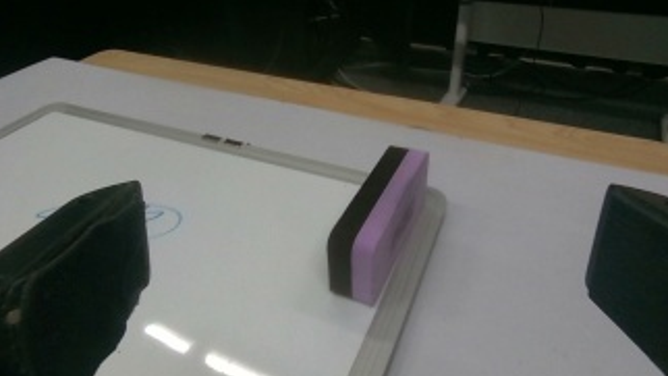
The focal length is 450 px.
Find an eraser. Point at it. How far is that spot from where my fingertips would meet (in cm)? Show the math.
Where the fingertips would meet: pixel (356, 200), depth ≈ 11.2 cm
Eraser: pixel (374, 223), depth ≈ 25.7 cm
Ahead = object depth - fingertip depth = 25.7 - 11.2 = 14.5 cm
Right of the fingertips ≈ 2.2 cm
Down from the fingertips ≈ 2.1 cm
Straight-line distance = √(ahead² + right² + down²) = √(14.5² + 2.2² + 2.1²) = 14.8 cm
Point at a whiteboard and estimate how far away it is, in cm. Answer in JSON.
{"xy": [243, 350], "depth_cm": 25.3}
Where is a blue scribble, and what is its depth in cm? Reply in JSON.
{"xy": [164, 219], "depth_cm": 34.5}
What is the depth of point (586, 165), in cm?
39.4
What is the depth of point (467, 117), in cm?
50.8
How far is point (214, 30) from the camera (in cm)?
152.9
